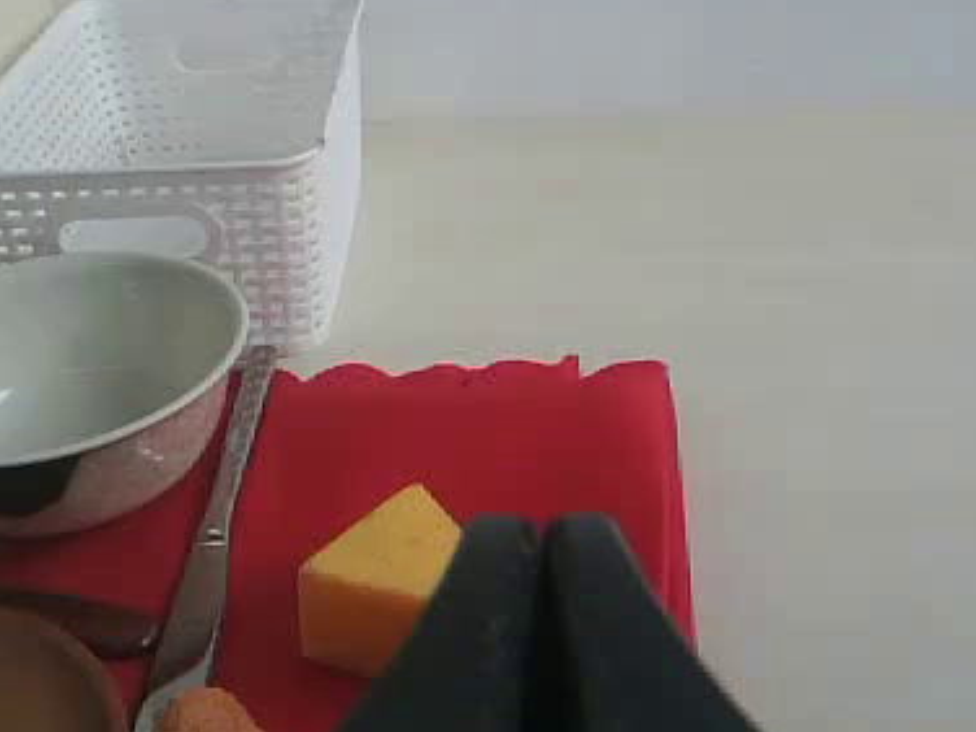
> Left or right of the gripper: the cheese @ (377,577)? Reply in plain English.
Relative to the end effector, the cheese @ (377,577) falls on the left.
> How far should the end effector advance along its axis to be level with the cheese @ (377,577)? Reply in plain English.
Moving straight along its axis, the tool tip reaches the level of the cheese @ (377,577) after 189mm.
